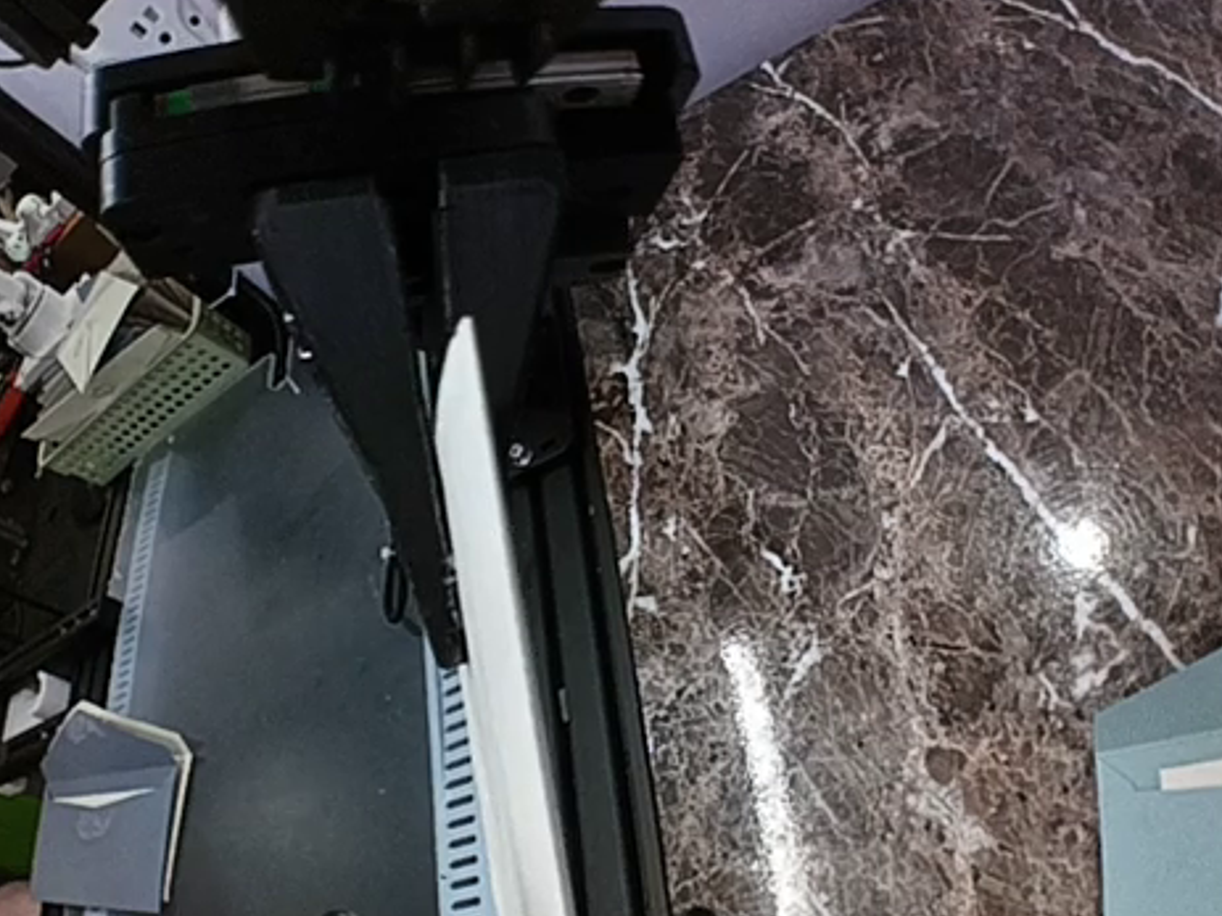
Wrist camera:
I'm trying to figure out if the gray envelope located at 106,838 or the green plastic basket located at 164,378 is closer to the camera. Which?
gray envelope
